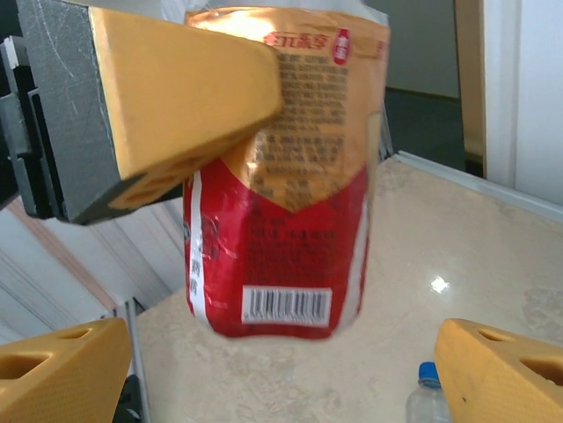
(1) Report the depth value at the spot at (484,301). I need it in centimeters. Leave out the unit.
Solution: 49.4
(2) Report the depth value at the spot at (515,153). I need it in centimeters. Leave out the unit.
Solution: 68.5
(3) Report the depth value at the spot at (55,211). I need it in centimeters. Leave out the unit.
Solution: 11.3
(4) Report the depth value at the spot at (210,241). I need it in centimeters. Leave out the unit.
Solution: 9.6
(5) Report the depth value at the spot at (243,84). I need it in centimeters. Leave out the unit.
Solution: 7.5
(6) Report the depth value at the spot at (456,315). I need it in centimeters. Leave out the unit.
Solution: 49.3
